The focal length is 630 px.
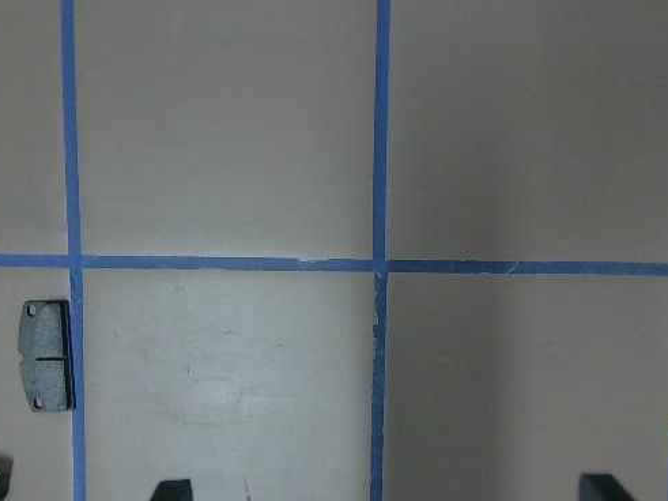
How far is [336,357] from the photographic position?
49.9cm

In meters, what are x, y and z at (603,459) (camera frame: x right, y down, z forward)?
(0.216, 0.167, 0.502)

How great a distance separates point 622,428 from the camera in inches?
19.69

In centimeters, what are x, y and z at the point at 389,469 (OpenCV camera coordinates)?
(4.5, 17.6, 50.5)

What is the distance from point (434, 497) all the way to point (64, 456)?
11.85 inches

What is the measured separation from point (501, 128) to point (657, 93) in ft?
0.397

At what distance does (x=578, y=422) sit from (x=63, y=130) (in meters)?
0.465

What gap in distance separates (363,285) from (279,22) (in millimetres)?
210

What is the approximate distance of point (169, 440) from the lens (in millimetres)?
505

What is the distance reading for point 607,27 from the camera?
1.572 ft

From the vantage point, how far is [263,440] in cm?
50.5

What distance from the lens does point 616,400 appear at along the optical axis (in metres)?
0.499

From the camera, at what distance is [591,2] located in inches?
18.82

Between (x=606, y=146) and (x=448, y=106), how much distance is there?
12.5 cm

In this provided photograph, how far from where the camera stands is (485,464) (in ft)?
1.652

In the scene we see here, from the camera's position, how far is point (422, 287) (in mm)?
495

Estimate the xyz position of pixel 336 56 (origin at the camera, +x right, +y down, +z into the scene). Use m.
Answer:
(0.002, -0.147, 0.483)

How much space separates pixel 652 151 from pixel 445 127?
0.159 meters
